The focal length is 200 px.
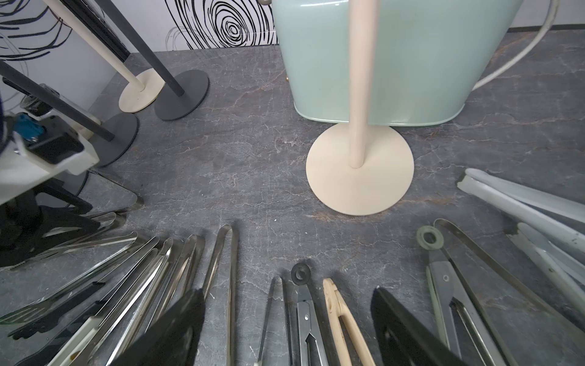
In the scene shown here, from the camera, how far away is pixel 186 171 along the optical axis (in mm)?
368

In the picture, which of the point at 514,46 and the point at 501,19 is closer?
the point at 501,19

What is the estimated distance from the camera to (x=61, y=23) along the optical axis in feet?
1.772

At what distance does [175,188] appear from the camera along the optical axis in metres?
0.360

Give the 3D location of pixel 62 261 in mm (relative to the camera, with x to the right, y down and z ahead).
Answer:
(-399, 132, 363)

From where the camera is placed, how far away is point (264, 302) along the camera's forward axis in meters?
0.248

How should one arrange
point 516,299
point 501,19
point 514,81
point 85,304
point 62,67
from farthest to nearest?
point 62,67 > point 85,304 > point 514,81 > point 516,299 > point 501,19

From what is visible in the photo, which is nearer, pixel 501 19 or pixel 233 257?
pixel 501 19

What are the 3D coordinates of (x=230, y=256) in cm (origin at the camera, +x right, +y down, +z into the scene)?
(-7.6, 9.5, 27.9)

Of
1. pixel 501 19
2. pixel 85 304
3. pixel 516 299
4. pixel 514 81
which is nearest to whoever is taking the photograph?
pixel 501 19

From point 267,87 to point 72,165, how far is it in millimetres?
307

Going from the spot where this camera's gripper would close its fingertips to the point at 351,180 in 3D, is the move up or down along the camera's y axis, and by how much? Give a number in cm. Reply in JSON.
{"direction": "up", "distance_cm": 5.3}

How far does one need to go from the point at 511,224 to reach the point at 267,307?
27.8cm

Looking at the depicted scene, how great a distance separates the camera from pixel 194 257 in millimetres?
289

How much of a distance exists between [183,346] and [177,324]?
0.014 meters

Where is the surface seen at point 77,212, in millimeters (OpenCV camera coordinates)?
(-289, 39, 281)

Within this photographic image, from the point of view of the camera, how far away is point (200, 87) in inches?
17.80

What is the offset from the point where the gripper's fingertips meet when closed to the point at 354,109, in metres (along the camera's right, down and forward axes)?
(0.064, -0.114, 0.098)

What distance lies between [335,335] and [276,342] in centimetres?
7.0

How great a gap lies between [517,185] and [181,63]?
2.161 feet

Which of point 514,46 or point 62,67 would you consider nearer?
point 514,46

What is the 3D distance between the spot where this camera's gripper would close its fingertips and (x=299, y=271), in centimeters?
15.4

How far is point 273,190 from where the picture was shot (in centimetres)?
30.5

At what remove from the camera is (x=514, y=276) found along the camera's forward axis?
0.197m

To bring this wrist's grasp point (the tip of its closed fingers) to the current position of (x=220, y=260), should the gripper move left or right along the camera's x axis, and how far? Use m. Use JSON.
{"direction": "left", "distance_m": 0.091}

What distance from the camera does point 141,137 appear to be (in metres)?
0.445

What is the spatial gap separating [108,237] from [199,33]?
1.606ft
